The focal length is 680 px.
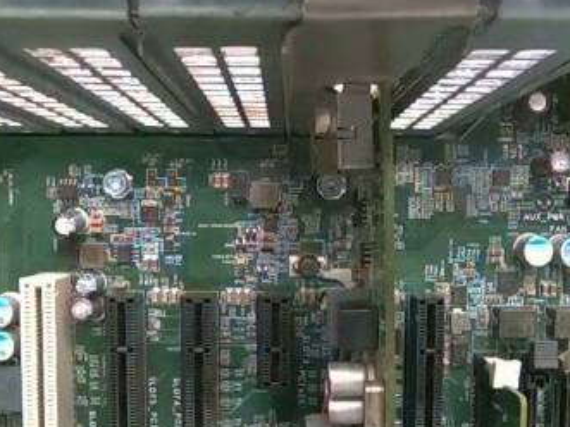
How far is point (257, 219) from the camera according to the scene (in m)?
0.188

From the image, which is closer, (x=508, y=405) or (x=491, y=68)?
(x=491, y=68)

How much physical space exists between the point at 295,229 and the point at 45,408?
0.082 m

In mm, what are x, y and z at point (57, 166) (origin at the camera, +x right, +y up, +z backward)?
(-62, 13, -188)

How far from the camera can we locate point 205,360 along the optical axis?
186mm

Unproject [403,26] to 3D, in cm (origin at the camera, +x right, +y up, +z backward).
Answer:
(1.4, 2.3, -8.4)

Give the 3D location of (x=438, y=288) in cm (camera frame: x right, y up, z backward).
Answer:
(4.3, -2.1, -18.7)

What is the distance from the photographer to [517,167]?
188mm

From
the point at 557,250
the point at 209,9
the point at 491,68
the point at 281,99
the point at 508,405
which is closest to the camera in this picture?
the point at 209,9

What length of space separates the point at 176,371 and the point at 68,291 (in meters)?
0.037

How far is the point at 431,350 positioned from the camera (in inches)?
7.08

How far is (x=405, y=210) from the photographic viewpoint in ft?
0.616

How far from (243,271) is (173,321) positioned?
0.079 feet

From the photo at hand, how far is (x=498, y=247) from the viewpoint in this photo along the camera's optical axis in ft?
0.614

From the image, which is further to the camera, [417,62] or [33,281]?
[33,281]

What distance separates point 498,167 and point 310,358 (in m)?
0.074

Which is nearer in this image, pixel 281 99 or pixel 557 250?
pixel 281 99

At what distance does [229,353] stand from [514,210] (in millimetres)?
88

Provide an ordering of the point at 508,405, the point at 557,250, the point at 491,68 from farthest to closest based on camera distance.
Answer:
the point at 557,250 → the point at 508,405 → the point at 491,68

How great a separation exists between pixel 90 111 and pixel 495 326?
12.0 cm

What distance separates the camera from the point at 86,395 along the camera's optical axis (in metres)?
0.187

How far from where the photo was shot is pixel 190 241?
18.8 centimetres

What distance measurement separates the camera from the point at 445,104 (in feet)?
0.456
